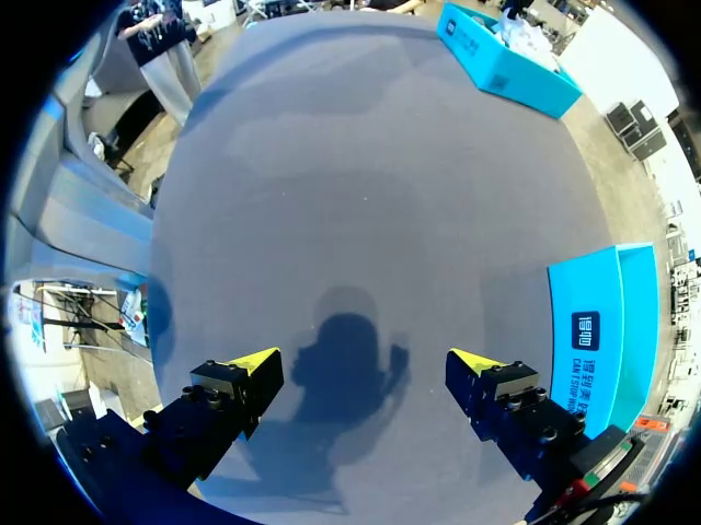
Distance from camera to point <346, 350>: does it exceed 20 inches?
no
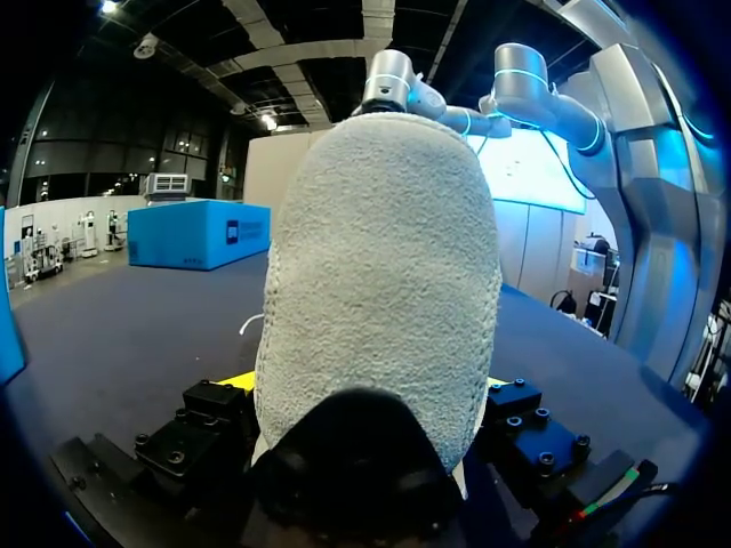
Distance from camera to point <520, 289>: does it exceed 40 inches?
yes
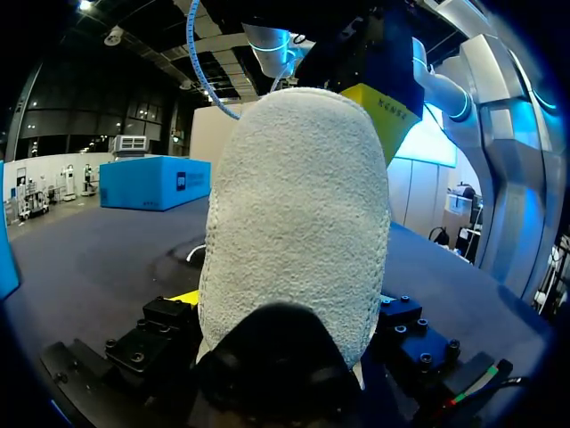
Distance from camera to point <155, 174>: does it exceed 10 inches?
yes
